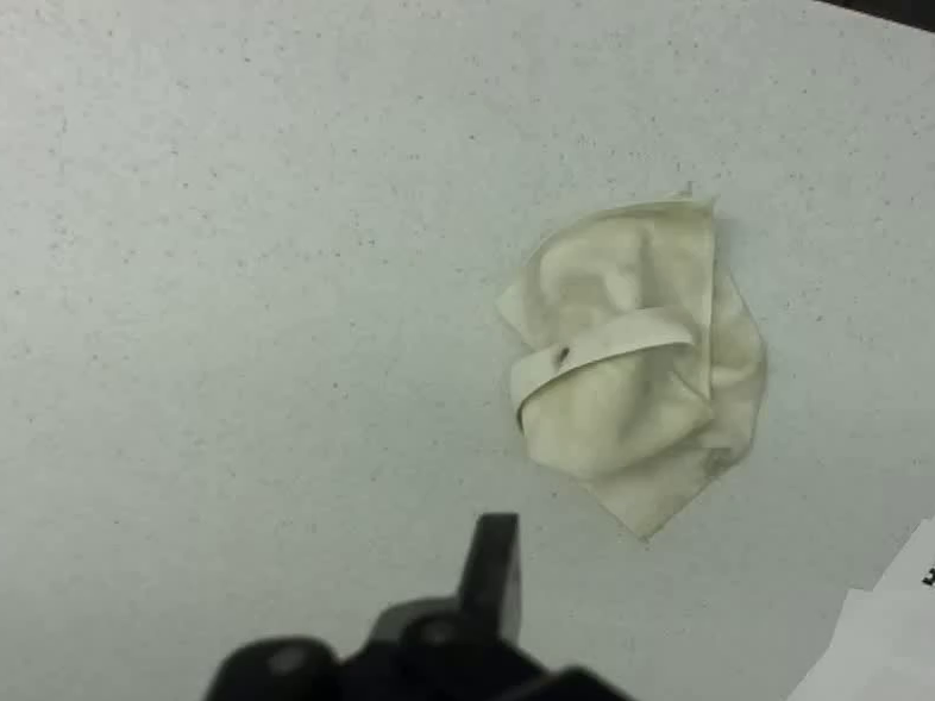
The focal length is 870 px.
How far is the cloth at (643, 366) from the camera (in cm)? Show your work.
Real span ≈ 15.9 cm
Opposite edges: (516, 414), (754, 325)
Span in the image = √((754 − 516)² + (414 − 325)²) = 254 px
Depth = focal length × real span / span in the image = 870 × 15.9 / 254 = 54.5 cm
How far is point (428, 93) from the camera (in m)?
0.48
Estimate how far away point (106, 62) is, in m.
0.46
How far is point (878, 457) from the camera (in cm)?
60.9
